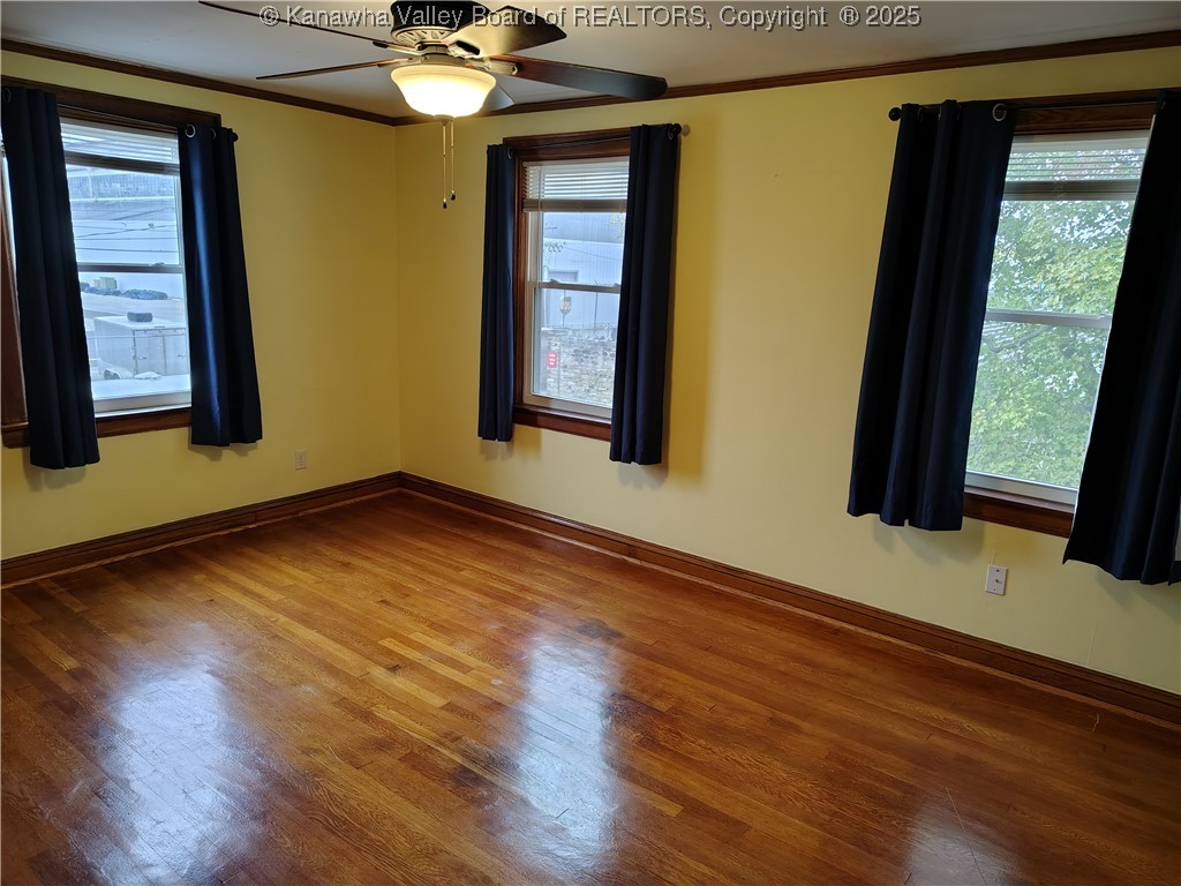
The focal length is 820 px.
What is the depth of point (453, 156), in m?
2.32
